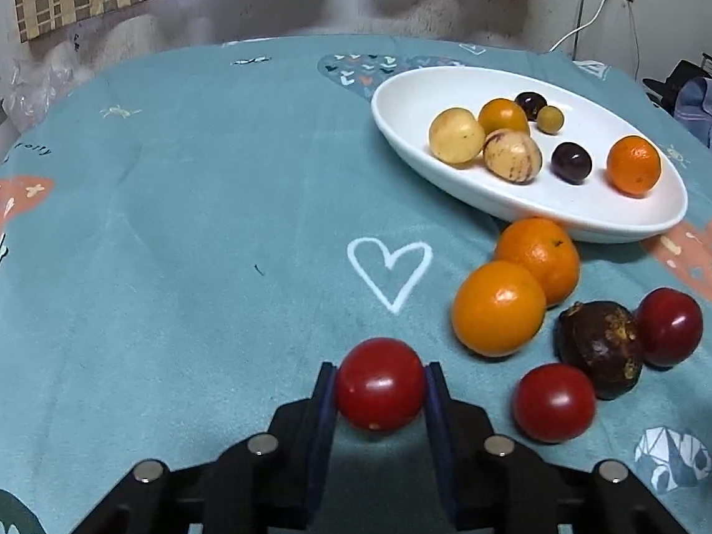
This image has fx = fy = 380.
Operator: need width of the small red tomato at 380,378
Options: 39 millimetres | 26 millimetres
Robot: 26 millimetres
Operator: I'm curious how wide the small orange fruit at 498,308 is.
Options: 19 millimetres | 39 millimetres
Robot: 39 millimetres
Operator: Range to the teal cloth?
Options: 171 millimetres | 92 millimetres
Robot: 171 millimetres
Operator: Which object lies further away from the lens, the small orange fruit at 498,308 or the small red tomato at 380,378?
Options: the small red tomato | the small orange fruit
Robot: the small orange fruit
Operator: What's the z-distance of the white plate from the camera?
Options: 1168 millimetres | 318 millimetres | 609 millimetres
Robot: 318 millimetres
